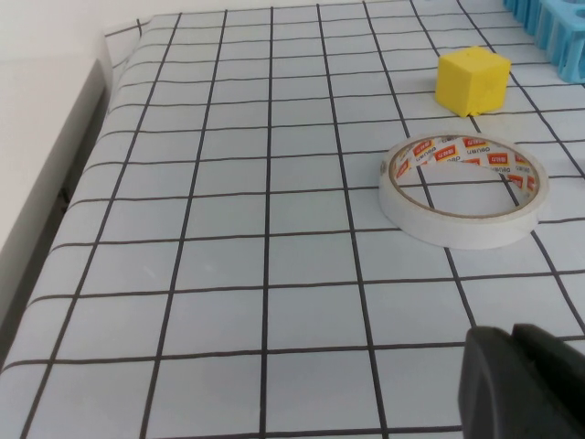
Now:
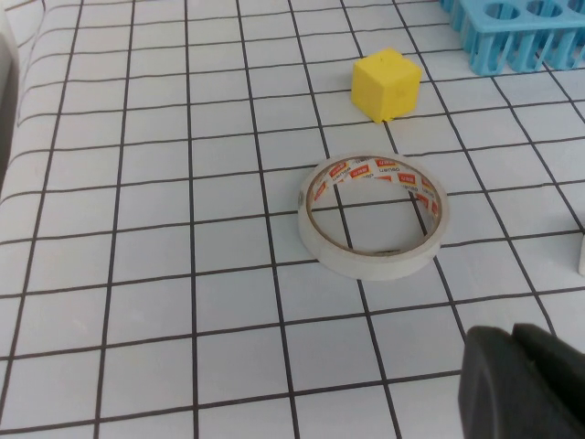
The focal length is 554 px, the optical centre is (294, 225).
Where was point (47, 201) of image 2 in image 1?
[128, 171]
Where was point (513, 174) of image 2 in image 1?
out of view
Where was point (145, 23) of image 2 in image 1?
[233, 42]
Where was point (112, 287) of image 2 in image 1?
[185, 242]
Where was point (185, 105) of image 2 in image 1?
[266, 101]
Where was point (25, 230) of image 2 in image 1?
[104, 191]
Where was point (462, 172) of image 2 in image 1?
[558, 159]
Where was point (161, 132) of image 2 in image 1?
[242, 121]
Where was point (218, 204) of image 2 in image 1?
[295, 178]
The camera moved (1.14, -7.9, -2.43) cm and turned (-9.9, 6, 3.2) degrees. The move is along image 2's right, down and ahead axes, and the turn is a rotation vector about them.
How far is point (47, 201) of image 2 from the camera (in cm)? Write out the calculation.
In image 1: (128, 171)
Lens distortion: small
With the camera's turn undone = (128, 171) rotated by (9.9, -6, -3.2) degrees = (50, 79)
Parallax in y = 79 - 201 = -122 px
Pixels from centre = 79 - 225 = -146 px
Depth = (focal length * move down - pixels from centre * move ahead) / parallax = (554 * (-7.9) - (-146) * (-2.43)) / (-122) = (-4376.6 - 354.78) / (-122) = -4731.38 / (-122) = 38.8 cm
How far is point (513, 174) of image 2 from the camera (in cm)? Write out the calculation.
In image 1: out of view, so can't triangulate
Depth by eye: about 39.7 cm
